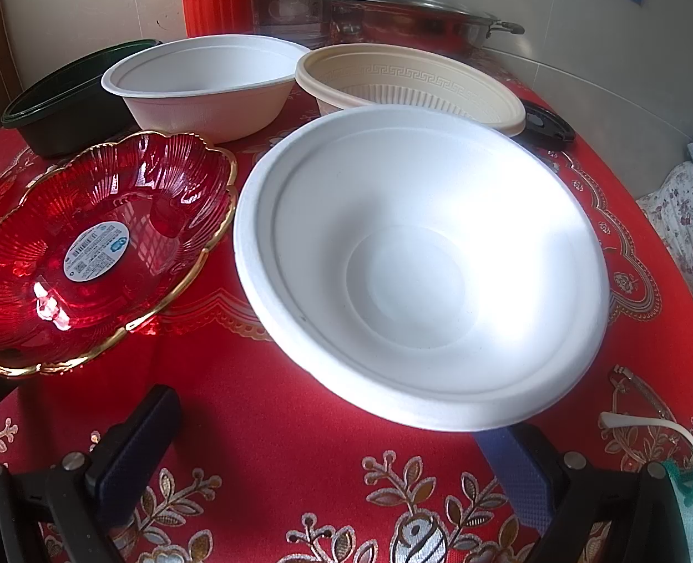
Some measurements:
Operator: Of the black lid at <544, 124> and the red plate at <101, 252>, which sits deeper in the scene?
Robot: black lid
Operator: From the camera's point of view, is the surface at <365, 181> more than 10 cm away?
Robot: Yes.
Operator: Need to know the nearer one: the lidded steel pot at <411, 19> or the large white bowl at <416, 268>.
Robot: large white bowl
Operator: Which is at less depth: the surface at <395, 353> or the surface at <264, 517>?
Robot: surface at <264, 517>
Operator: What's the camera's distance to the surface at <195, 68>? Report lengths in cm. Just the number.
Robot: 22.9
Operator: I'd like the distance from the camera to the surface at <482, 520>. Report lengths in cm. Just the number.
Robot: 8.6
